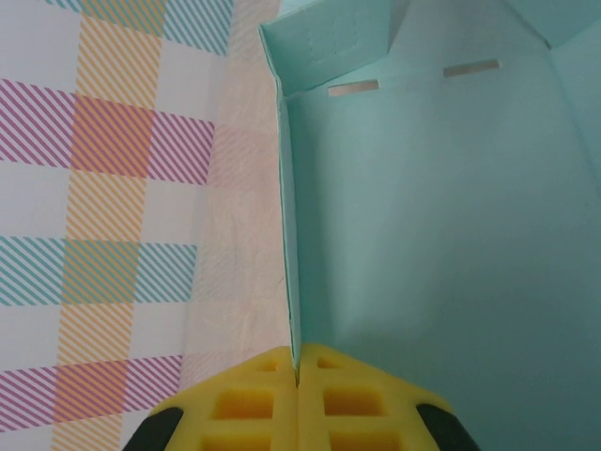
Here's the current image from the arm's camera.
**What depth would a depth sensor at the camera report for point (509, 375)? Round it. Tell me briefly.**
Looks like 4 inches.

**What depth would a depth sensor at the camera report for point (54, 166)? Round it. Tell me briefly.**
Looks like 17 inches.

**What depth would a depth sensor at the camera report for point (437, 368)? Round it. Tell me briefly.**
Looks like 4 inches.

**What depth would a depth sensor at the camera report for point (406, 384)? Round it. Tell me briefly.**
Looks like 3 inches.

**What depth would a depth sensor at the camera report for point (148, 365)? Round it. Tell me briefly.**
Looks like 21 inches.

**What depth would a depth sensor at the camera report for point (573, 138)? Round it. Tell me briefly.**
Looks like 5 inches.

